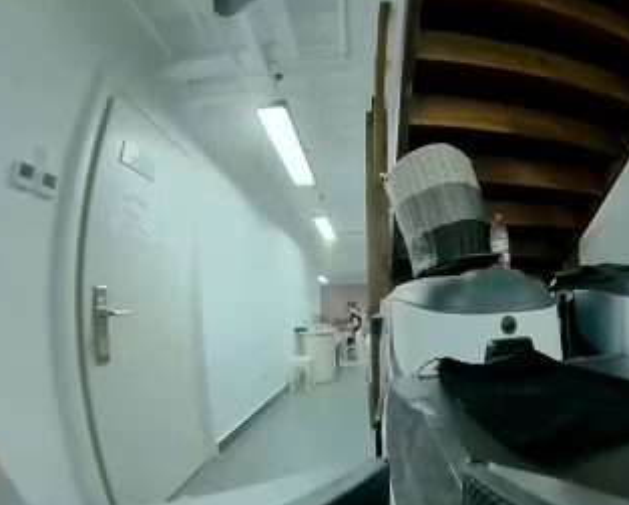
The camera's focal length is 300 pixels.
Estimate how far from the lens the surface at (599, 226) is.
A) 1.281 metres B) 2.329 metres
A
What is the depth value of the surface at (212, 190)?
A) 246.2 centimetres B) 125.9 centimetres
A
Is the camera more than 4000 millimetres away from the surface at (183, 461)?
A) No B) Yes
A
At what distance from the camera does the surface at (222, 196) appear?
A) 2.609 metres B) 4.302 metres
A
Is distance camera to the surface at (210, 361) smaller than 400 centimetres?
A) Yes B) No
A
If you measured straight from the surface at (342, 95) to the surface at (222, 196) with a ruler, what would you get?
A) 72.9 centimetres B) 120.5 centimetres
B
